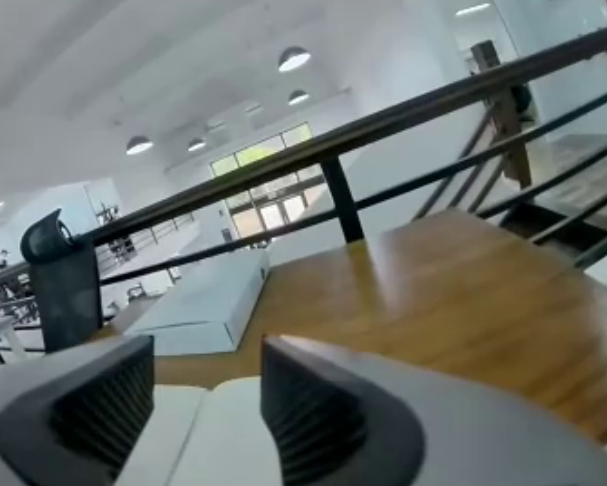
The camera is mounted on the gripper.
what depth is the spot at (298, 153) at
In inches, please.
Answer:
31.0 inches
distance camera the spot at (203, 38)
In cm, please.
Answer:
354.7 centimeters
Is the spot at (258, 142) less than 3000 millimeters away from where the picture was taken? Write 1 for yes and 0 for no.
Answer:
0
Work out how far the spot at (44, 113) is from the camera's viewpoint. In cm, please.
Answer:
294.6 centimeters
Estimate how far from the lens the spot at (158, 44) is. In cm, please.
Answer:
313.7 centimeters
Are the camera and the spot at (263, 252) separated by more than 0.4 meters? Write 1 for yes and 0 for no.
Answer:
1
